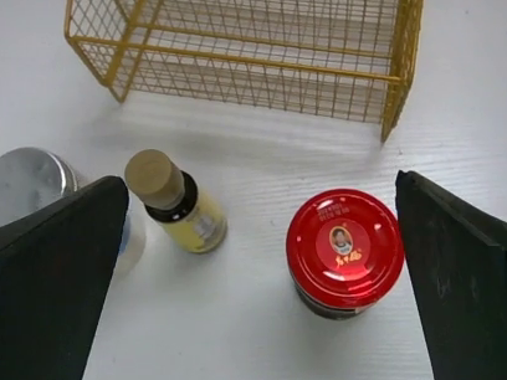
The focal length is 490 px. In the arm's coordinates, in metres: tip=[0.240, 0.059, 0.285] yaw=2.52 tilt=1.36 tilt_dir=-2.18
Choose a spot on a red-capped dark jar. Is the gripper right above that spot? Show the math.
Red-capped dark jar: pixel (344, 247)
Going straight down, the gripper lands at: (289, 271)
Gap right in the picture ≈ 0.031 m
Gap up in the picture ≈ 0.012 m
Picture right, in the arm's axes = (cos(yaw), sin(yaw)) = (cos(2.52), sin(2.52)) = (-0.813, 0.582)
Picture up, in the arm's axes = (-sin(yaw), cos(yaw)) = (-0.582, -0.813)
Move = gap right × picture right + gap up × picture up = 0.031 × (-0.813, 0.582) + 0.012 × (-0.582, -0.813) = (-0.032, 0.008) m
Goal = tip + move = (0.240, 0.059) + (-0.032, 0.008) = (0.208, 0.067) m
Distance to move = √((-0.032)² + 0.008²) = 0.033 m
Lined up (within 0.02 m)? 0.033 ≥ 0.02, so no
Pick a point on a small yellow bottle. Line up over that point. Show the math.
Small yellow bottle: pixel (175, 201)
Going straight down, the gripper lands at: (289, 271)
Gap right in the picture ≈ -0.068 m
Gap up in the picture ≈ 0.044 m
Picture right, in the arm's axes = (cos(yaw), sin(yaw)) = (cos(2.52), sin(2.52)) = (-0.813, 0.582)
Picture up, in the arm's axes = (-sin(yaw), cos(yaw)) = (-0.582, -0.813)
Move = gap right × picture right + gap up × picture up = -0.068 × (-0.813, 0.582) + 0.044 × (-0.582, -0.813) = (0.030, -0.075) m
Goal = tip + move = (0.240, 0.059) + (0.030, -0.075) = (0.270, -0.016) m
Distance to move = √(0.030² + (-0.075)²) = 0.081 m
Lined up already (within 0.02 m)? 0.081 ≥ 0.02, so no
